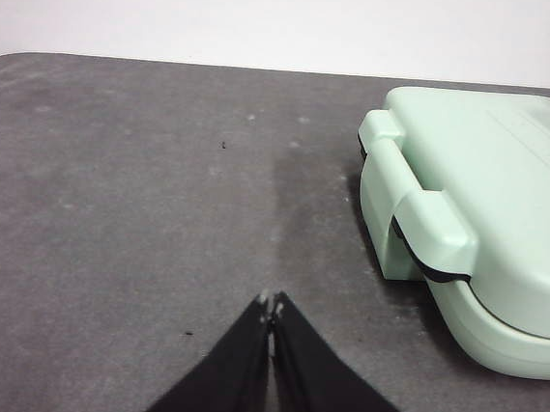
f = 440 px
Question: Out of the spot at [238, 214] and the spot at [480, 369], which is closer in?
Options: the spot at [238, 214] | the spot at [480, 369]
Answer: the spot at [480, 369]

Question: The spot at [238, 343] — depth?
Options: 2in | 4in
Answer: 4in

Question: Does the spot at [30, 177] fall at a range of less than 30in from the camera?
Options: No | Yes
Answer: Yes

